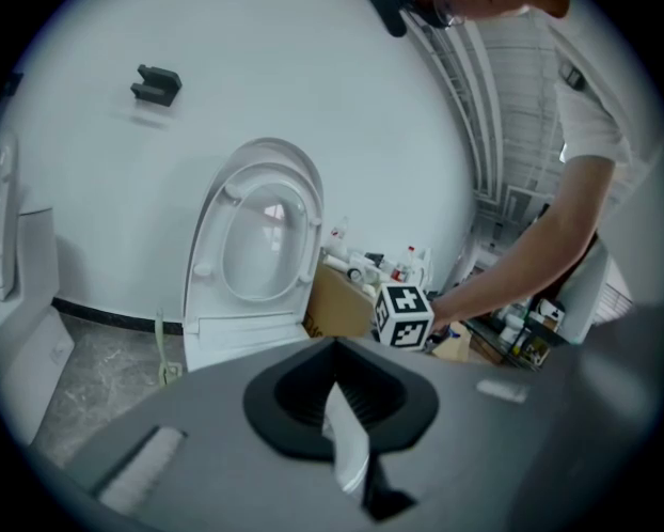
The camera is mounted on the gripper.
Prompt: Looking at this photo, would you say the spot at <399, 201> is nearer to the camera than the spot at <289, 232>?
Response: nope

Prompt: Can you tell me whether the spot at <310, 328> or the spot at <382, 236> is closer to the camera?
Response: the spot at <310, 328>

Prompt: What's the distance to the spot at <477, 253> from the camera position, in inches?
Response: about 158.8 inches

Prompt: Say the depth of the spot at <298, 121>. Answer in inches.
Response: about 22.3 inches

Prompt: Can you tell how far the spot at <203, 163> is from the camera, in inches?
Response: about 17.6 inches

